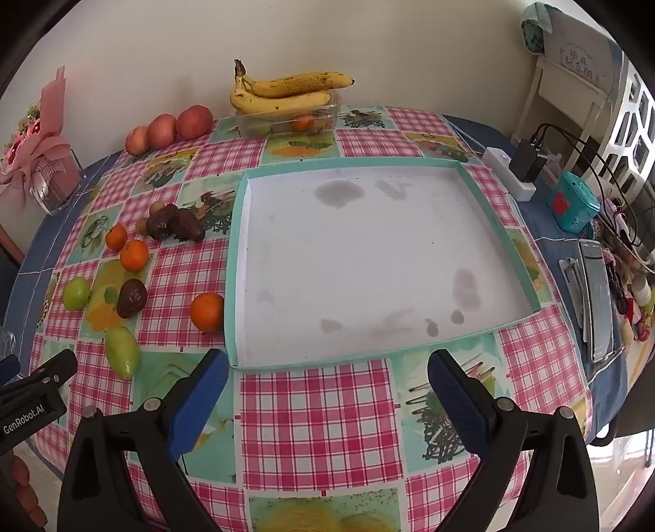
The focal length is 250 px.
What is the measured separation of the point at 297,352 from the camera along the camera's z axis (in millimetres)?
199

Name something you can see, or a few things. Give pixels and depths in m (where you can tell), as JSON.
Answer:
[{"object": "shallow teal-rimmed white tray", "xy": [236, 262], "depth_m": 0.218}, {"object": "clear box", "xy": [273, 124]}, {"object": "power strip", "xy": [507, 174], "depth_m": 0.309}]

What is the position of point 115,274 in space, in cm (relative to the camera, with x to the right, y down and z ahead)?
(-27.3, -0.9, 24.0)

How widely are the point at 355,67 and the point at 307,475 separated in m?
0.63

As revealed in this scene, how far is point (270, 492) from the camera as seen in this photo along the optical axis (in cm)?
13.6

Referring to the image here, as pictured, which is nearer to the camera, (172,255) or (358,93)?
(172,255)

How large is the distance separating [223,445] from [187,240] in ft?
0.74

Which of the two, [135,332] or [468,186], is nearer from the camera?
[135,332]

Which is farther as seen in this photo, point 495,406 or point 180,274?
point 180,274

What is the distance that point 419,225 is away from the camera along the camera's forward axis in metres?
0.26

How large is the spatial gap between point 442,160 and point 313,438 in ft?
1.15

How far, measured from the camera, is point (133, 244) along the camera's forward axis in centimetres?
22.5

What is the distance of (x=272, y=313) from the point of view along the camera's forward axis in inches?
8.49

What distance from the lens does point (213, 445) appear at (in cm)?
15.6

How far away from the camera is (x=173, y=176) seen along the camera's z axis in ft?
1.07

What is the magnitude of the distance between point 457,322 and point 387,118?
419 millimetres

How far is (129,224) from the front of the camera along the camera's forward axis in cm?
28.3

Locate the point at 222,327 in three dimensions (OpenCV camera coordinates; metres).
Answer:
(-0.088, 0.039, 0.197)
